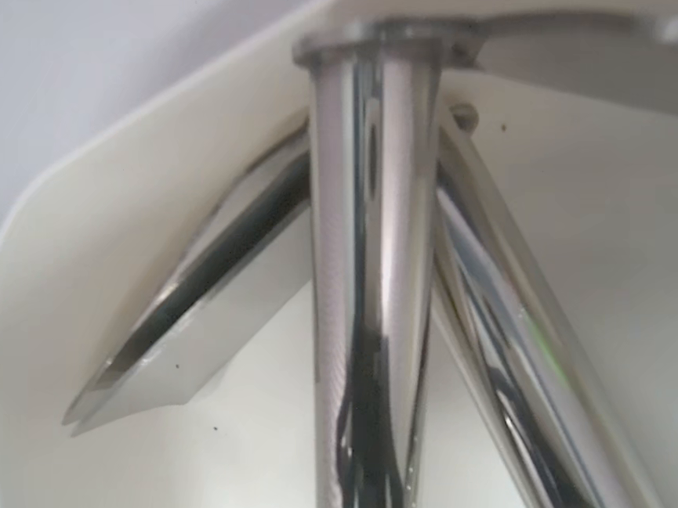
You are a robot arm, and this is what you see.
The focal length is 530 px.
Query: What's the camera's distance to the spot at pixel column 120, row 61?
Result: About 22.0 cm
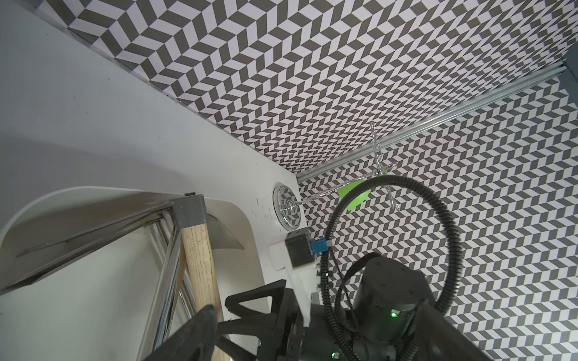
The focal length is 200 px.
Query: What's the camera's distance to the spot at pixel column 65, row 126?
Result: About 24.9 cm
